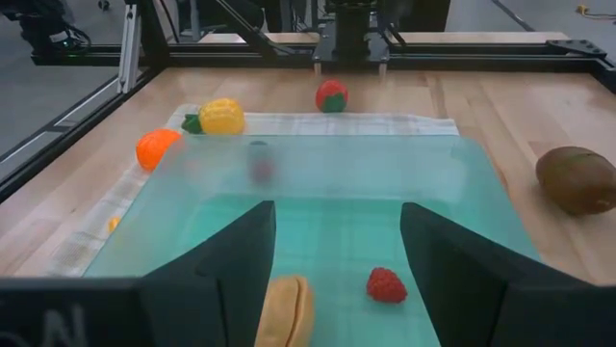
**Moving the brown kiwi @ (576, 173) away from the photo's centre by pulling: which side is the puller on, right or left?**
Right

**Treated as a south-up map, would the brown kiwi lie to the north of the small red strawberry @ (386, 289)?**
No

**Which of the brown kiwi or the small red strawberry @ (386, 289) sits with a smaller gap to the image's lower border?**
The small red strawberry

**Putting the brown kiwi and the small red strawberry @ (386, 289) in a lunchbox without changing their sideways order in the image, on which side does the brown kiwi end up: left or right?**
Right

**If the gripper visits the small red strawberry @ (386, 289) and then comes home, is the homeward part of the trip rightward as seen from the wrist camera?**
No

